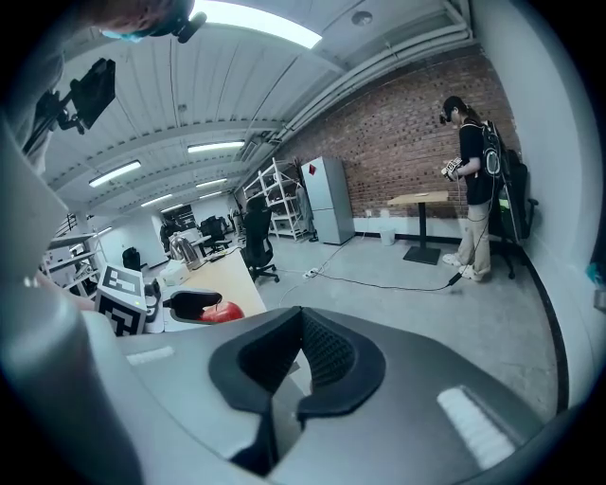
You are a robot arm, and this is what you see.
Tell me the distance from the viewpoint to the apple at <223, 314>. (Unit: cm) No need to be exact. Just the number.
20
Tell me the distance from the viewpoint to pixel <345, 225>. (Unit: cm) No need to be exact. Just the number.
247
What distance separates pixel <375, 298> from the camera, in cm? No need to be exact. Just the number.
115
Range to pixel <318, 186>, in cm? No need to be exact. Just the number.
228
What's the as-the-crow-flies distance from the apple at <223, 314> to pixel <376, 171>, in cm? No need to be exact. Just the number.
251
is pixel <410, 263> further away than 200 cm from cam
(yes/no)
no
